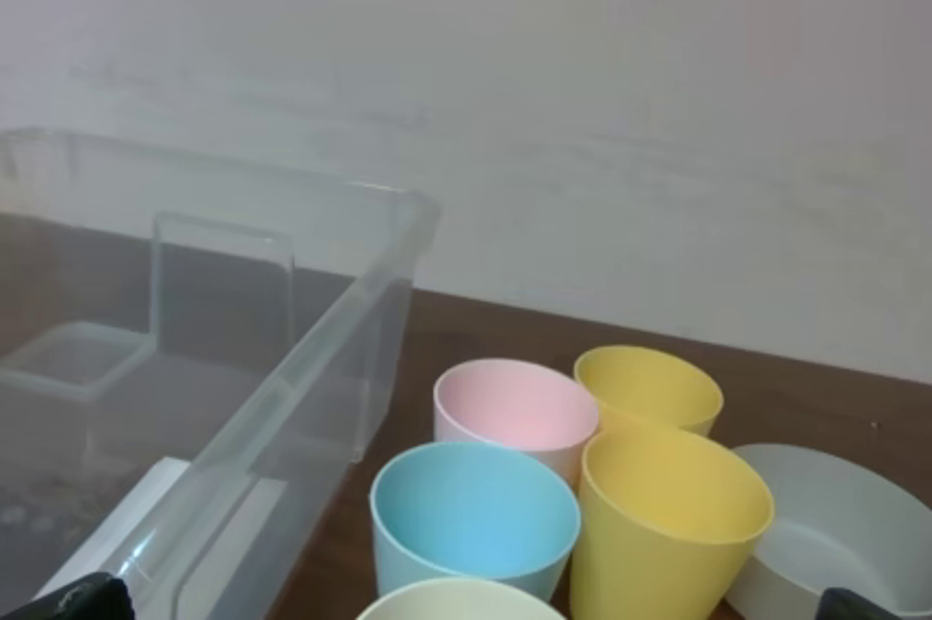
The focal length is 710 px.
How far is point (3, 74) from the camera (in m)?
0.601
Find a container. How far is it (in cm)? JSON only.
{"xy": [89, 328], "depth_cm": 48.1}
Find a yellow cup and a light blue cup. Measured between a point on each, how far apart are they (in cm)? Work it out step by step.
Yellow cup: at (672, 495), depth ~ 32.2 cm
Light blue cup: at (475, 508), depth ~ 29.6 cm
Offset across the image ~ 9.1 cm
Depth offset = 32.2 - 29.6 = 2.6 cm
Distance = sqrt(offset across the image**2 + depth offset**2) = sqrt(9.1**2 + 2.6**2) = 9.5 cm
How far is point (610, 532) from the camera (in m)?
0.273
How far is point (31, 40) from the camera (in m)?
0.580
